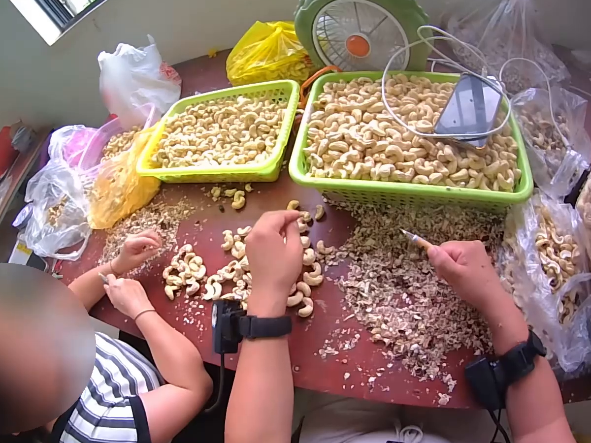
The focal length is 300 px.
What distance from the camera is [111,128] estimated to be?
2.687ft

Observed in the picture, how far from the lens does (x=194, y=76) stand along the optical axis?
2.864 ft

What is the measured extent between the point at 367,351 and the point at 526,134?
41.1 cm

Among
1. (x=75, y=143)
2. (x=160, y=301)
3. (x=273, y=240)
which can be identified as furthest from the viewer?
(x=75, y=143)

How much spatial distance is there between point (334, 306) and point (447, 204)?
21.4 cm

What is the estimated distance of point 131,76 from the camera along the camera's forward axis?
2.386 ft

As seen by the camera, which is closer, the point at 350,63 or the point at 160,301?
the point at 160,301

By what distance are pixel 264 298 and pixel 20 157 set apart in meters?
1.977

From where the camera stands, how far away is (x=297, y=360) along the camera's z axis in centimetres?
37.8

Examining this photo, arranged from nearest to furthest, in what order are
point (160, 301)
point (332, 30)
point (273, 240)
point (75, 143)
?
point (273, 240), point (160, 301), point (332, 30), point (75, 143)

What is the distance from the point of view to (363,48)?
478 millimetres

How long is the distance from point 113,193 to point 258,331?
1.698ft

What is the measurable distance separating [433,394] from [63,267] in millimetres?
848

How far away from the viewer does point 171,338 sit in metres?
0.397

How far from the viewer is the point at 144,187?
613 millimetres

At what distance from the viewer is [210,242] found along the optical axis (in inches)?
20.25

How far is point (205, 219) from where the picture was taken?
54.8 cm

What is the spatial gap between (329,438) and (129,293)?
39.7 cm

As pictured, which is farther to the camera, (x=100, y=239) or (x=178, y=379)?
(x=100, y=239)

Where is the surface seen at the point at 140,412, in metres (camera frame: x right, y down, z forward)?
(-0.196, 0.249, 0.297)

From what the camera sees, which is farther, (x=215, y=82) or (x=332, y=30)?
(x=215, y=82)

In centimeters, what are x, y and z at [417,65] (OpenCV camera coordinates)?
(22.8, -28.3, 46.8)

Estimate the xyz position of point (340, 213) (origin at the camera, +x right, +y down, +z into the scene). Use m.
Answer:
(0.071, -0.012, 0.478)
